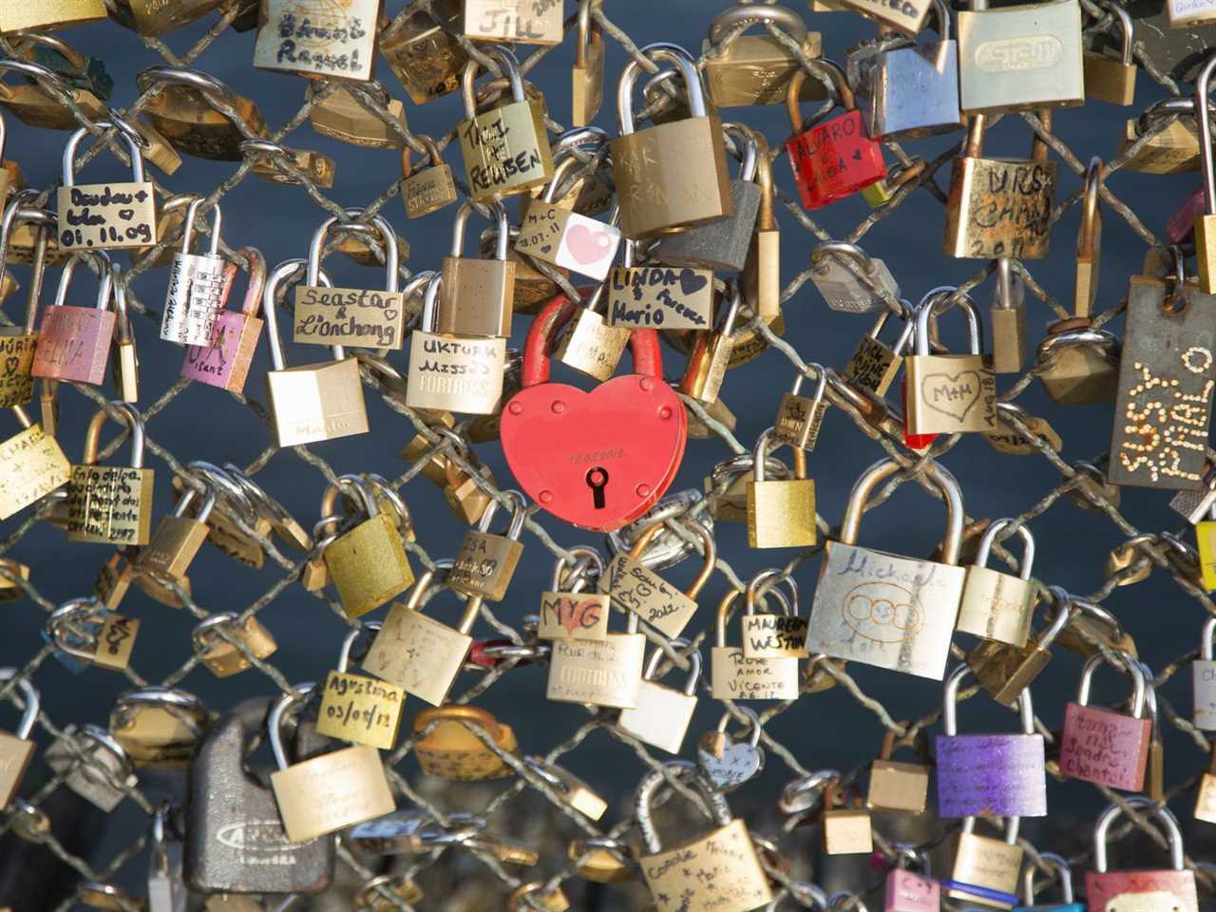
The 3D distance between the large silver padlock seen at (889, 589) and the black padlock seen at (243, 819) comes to 0.293 m.
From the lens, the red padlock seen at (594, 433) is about 0.813 m away.
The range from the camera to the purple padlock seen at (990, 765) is 0.847 m.
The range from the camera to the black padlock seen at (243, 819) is 0.872 m.
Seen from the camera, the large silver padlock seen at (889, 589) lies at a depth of 0.807 m.
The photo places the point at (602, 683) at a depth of 0.843 m.
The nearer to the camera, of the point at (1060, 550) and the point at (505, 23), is the point at (505, 23).
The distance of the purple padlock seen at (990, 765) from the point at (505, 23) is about 0.360 m.
